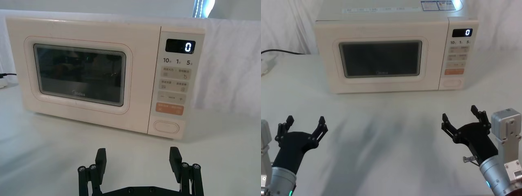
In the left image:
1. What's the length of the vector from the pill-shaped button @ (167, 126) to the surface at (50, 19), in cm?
33.6 cm.
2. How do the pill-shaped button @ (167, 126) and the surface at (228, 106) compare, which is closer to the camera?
The pill-shaped button @ (167, 126).
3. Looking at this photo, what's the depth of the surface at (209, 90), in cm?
61.5 cm.
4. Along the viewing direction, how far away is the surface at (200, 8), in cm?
66.6 cm.
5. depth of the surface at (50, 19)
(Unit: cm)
32.8 cm.
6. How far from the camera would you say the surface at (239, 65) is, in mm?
561 mm.
